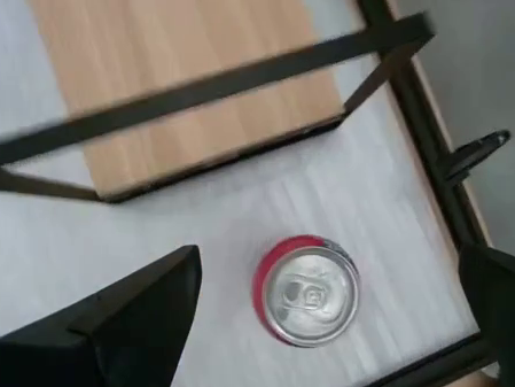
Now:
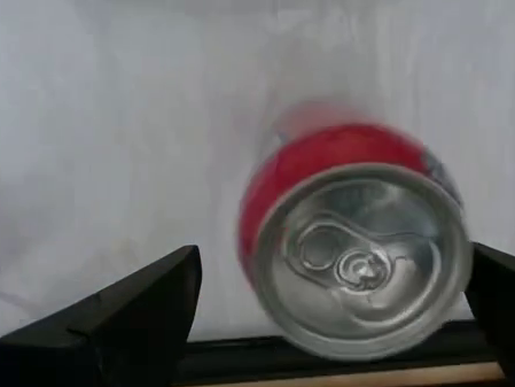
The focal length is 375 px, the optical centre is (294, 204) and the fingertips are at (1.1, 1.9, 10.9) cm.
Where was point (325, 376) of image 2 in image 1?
out of view
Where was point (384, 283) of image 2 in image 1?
[324, 303]
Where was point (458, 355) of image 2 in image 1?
[440, 377]
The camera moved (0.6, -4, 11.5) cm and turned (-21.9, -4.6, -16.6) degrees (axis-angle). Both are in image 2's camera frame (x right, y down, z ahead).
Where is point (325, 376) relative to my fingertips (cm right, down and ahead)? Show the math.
Same point in image 1: out of view, so can't triangulate
Depth ≈ 25.5 cm
Right of the camera = (x - centre x) * depth / focal length = (325 - 294) * 25.5 / 375 = 2.1 cm
Down from the camera = (y - centre y) * depth / focal length = (376 - 204) * 25.5 / 375 = 11.7 cm
Offset = (right, down, depth) - fingertips = (2.1, 11.7, 25.5) - (1.1, 1.9, 10.9) = (1.0, 9.8, 14.6) cm
Between the fingers? no
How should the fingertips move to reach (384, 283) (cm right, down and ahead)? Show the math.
Same point in image 1: (324, 303)
Lens distortion: small
Without the rotation = (324, 303) rotated by (21.9, 4.6, 16.6) degrees = (345, 168)
Shift in y = 168 - 283 = -115 px
Pixels from centre = 168 - 204 = -36 px
Depth = (focal length * move down - pixels from centre * move ahead) / shift = (375 * (-4) - (-36) * 11.5) / (-115) = (-1500 - (-414)) / (-115) = -1086 / (-115) = 9.4 cm
Right of the camera = (x - centre x) * depth / focal length = (384 - 294) * 9.4 / 375 = 2.3 cm
Down from the camera = (y - centre y) * depth / focal length = (283 - 204) * 9.4 / 375 = 2.0 cm
Offset = (right, down, depth) - fingertips = (2.3, 2.0, 9.4) - (1.1, 1.9, 10.9) = (1.2, 0.1, -1.5) cm
Between the fingers? yes
